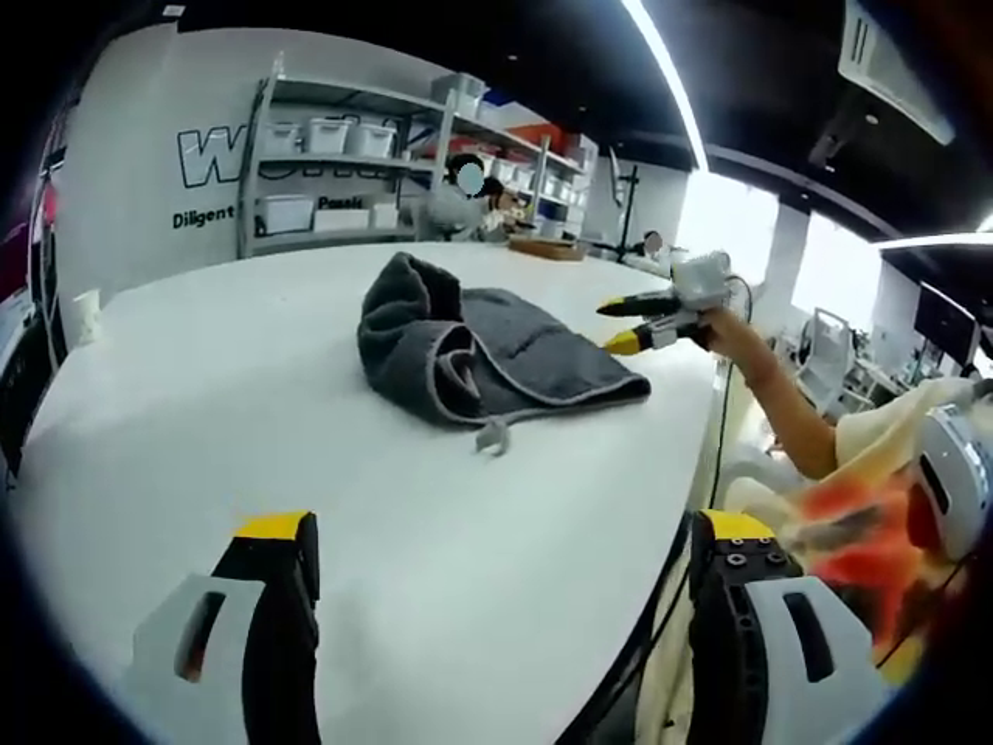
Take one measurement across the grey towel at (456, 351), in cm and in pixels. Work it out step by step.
Real span ≈ 25.0 cm
Endpoints: (361, 315), (599, 406)
Span in pixels = √((599 - 361)² + (406 - 315)²) = 255 px
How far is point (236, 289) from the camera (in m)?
0.492
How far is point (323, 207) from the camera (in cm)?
221.4
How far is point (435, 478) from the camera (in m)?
0.204
